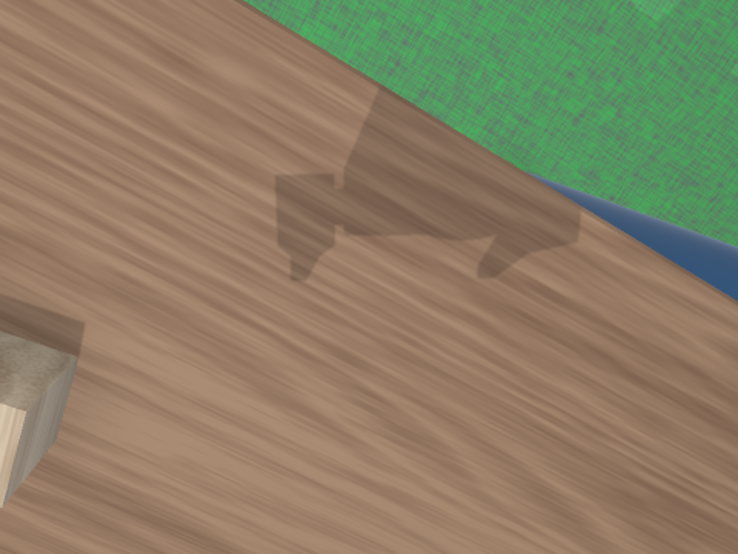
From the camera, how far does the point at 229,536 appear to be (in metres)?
0.302

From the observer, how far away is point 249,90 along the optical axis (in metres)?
0.234

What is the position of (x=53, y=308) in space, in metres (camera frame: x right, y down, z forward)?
(-0.151, 0.015, 0.256)

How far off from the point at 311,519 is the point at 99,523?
0.116 meters

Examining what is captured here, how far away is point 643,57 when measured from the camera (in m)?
0.871

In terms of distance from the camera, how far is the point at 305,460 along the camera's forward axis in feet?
0.954

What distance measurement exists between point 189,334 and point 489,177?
15.8 cm

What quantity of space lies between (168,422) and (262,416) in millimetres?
48

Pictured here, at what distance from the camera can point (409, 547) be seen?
31.2 cm

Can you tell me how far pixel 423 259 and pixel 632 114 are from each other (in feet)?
2.550

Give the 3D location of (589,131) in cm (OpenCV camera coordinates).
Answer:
(34.2, -22.6, 89.8)

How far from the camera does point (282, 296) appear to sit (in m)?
0.263

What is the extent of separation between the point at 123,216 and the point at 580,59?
809 millimetres

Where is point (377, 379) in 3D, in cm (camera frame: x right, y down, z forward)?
(0.4, 5.1, 27.9)

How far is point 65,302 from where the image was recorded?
0.256 meters

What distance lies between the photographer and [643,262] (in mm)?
270

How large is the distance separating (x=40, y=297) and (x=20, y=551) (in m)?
0.153

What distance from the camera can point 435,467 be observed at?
0.297m
